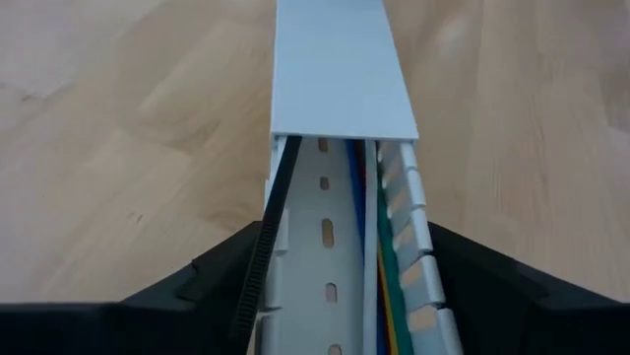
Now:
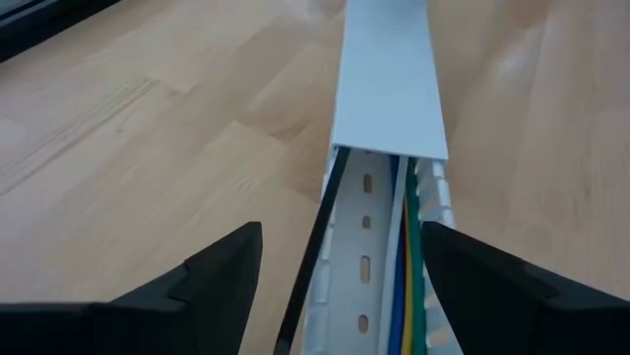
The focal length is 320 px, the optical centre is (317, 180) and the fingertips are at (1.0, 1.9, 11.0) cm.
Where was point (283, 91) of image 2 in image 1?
[186, 86]
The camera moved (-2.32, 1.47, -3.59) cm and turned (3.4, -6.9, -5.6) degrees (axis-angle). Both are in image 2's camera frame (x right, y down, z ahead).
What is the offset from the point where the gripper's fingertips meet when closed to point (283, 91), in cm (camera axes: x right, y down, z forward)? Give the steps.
Match in image 1: (186, 86)
Lens distortion: small
Corrected for the turn = (186, 86) rotated by (-3.4, 6.9, 5.6) degrees = (239, 100)
Shift in x = 239 - 283 = -44 px
Pixels from centre = 239 - 317 = -78 px
Depth = (focal length * move right - pixels from centre * move ahead) / shift = (320 * (-2.32) - (-78) * (-3.59)) / (-44) = (-742.4 - 280.02) / (-44) = -1022.42 / (-44) = 23.2 cm
Right of the camera = (x - centre x) * depth / focal length = (283 - 317) * 23.2 / 320 = -2.5 cm
Down from the camera = (y - centre y) * depth / focal length = (91 - 180) * 23.2 / 320 = -6.5 cm
From the fingertips = (right, down, depth) - fingertips = (-2.5, -6.5, 23.2) - (1.0, 1.9, 11.0) = (-3.5, -8.4, 12.2) cm
Between the fingers? no
